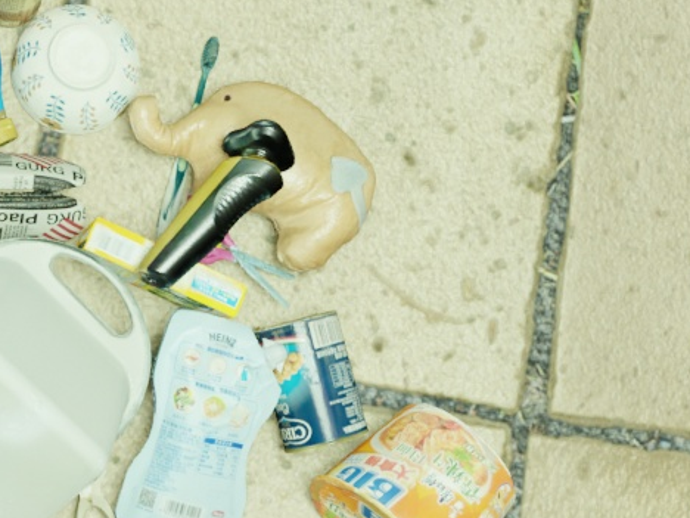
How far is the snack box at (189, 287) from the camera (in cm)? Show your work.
Edge pixels: (82, 233), (240, 307)
Actual size across the view ≈ 14.8 cm
Apparent size = √((240 − 82)² + (307 − 233)²) = 174 px
Focal length ≈ 1350 px
Distance from the camera = focal length × actual size ÷ apparent size = 1350 × 14.8 ÷ 174 = 114.8 cm
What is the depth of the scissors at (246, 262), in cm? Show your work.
Edge pixels: (202, 259), (289, 306)
Actual size across the view ≈ 8.6 cm
Apparent size = √((289 − 202)² + (306 − 259)²) = 99 px
Distance from the camera = focal length × actual size ÷ apparent size = 1350 × 8.6 ÷ 99 = 117.3 cm
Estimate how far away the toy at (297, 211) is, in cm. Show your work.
Edge pixels: (140, 95), (330, 257)
Actual size across the view ≈ 21.6 cm
Apparent size = √((330 − 140)² + (257 − 95)²) = 250 px
Distance from the camera = focal length × actual size ÷ apparent size = 1350 × 21.6 ÷ 250 = 116.6 cm
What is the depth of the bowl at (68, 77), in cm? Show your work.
Edge pixels: (73, 4), (73, 134)
Actual size across the view ≈ 11.2 cm
Apparent size = 134 − 4 = 130 px
Distance from the camera = focal length × actual size ÷ apparent size = 1350 × 11.2 ÷ 130 = 116.3 cm
